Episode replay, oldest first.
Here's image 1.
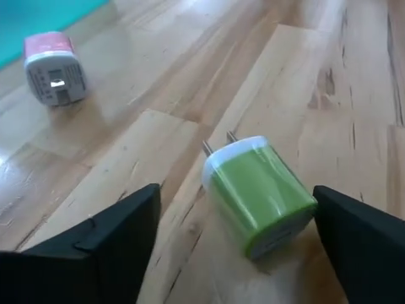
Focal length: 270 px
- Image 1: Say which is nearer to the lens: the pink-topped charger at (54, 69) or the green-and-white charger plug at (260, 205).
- The green-and-white charger plug
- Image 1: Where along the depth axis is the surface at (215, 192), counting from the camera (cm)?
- 10.0 cm
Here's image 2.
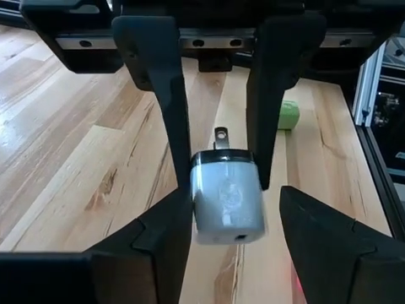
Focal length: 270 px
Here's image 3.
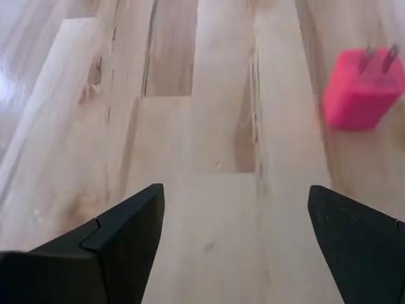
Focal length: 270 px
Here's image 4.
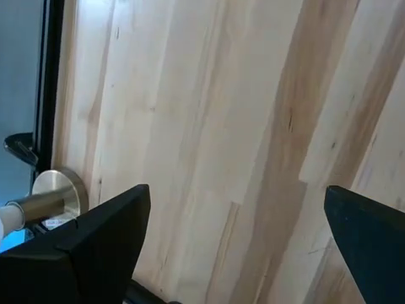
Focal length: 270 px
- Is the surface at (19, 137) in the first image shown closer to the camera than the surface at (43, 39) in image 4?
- Yes
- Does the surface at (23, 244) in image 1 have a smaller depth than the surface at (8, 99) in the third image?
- Yes
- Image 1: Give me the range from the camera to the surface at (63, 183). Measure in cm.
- 13.0 cm
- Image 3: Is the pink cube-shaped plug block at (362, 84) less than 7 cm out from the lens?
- No
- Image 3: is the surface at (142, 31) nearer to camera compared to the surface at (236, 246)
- No
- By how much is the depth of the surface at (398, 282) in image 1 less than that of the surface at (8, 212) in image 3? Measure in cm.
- 11.6 cm
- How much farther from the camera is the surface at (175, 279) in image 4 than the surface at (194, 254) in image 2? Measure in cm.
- 13.2 cm
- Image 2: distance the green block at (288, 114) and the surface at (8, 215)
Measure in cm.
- 29.3 cm
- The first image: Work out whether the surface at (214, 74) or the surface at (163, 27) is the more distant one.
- The surface at (163, 27)
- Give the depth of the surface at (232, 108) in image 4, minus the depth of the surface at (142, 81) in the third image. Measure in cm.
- 5.9 cm
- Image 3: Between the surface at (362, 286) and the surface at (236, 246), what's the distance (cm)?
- 8.3 cm
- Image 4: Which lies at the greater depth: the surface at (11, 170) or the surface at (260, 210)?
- The surface at (11, 170)
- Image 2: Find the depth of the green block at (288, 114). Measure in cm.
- 32.1 cm
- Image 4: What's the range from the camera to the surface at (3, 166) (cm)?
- 230.9 cm
